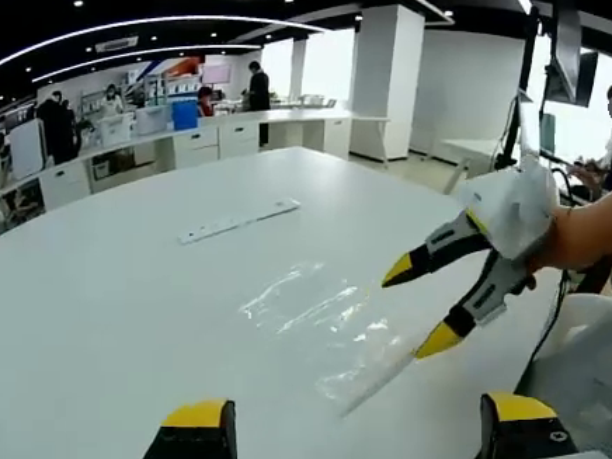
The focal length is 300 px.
In this picture, how far from the camera is the spot at (254, 16) in mm?
=> 4618 millimetres.
What's the camera's distance to the white table @ (108, 305) in mm?
=> 387 millimetres.
depth of the white strip @ (239, 222)
Report lengths in mm.
=> 635 millimetres.
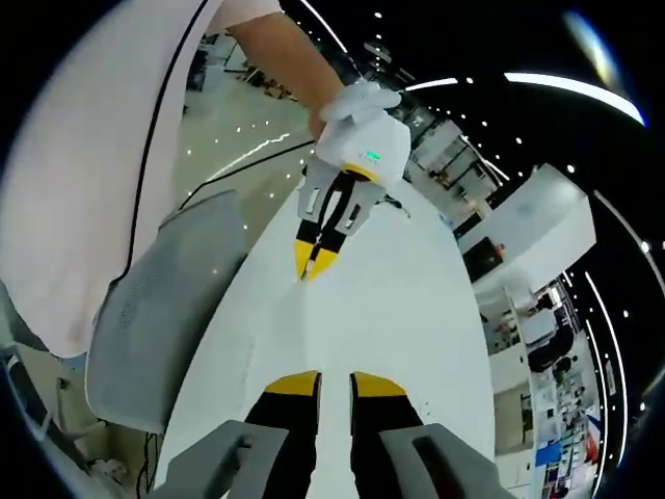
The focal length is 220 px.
In this picture, how far from the camera is the chair @ (156, 313) in mm?
=> 240 millimetres.
What's the camera's distance to the table @ (404, 313) in mm?
=> 674 millimetres.
depth of the spot at (271, 278)
Report lengths in mm.
=> 483 millimetres.
